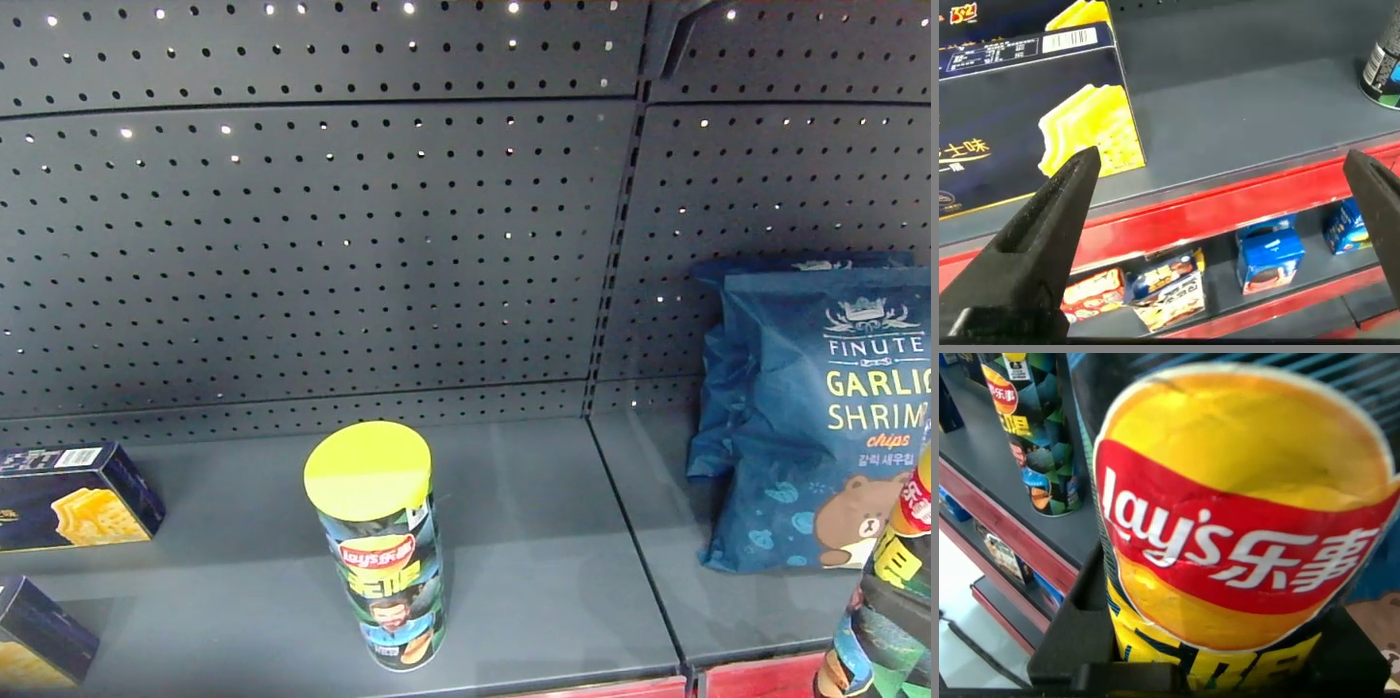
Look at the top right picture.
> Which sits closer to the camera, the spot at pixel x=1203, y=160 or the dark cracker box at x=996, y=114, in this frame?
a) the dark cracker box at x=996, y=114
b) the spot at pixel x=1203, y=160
a
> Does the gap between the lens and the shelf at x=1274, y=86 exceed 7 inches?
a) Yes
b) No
a
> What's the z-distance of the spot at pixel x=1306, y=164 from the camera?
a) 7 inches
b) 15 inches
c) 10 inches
c
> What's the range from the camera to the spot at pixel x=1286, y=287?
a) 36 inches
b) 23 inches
b
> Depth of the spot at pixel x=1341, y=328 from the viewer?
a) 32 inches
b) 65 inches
a
